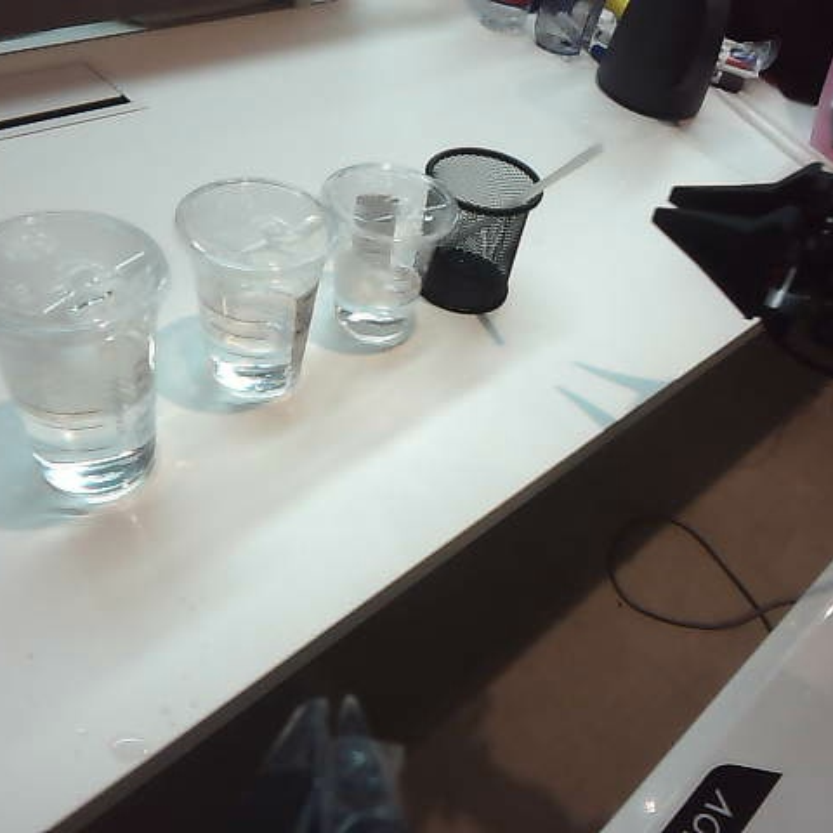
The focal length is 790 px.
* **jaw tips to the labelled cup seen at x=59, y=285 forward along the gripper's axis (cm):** 29.3
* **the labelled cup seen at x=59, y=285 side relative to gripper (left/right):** left
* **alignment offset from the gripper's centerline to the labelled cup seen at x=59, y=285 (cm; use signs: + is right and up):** (-15.9, -4.8)
